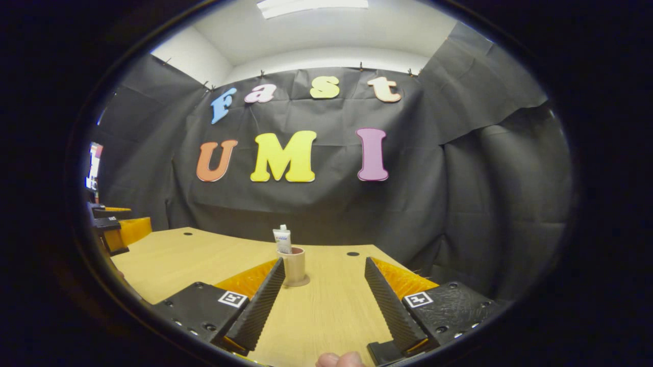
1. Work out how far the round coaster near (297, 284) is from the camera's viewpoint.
around 14.6 in
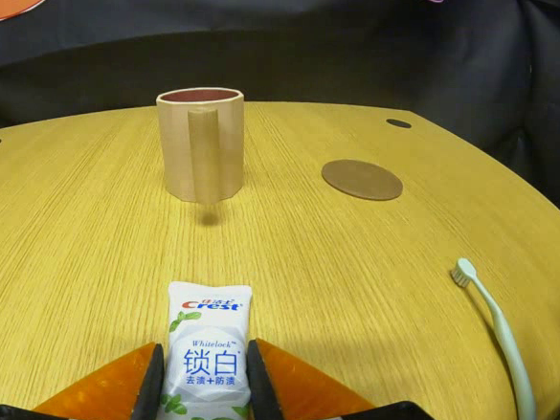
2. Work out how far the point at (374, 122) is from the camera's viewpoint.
around 21.5 in
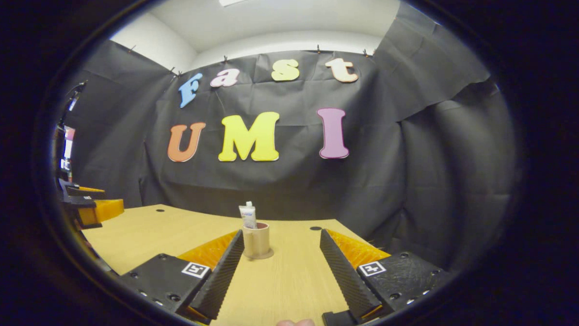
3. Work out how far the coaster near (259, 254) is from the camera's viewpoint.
around 14.7 in
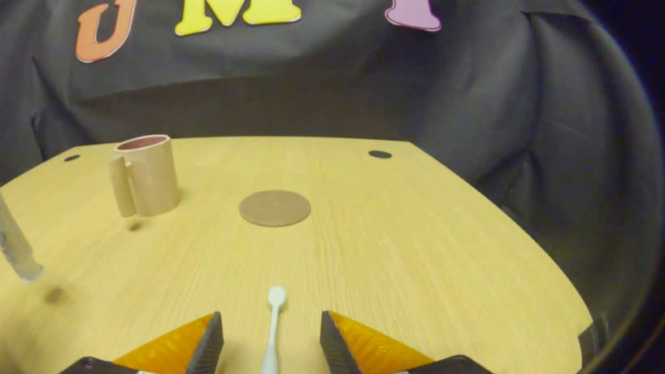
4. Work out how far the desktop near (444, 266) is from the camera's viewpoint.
around 9.5 in
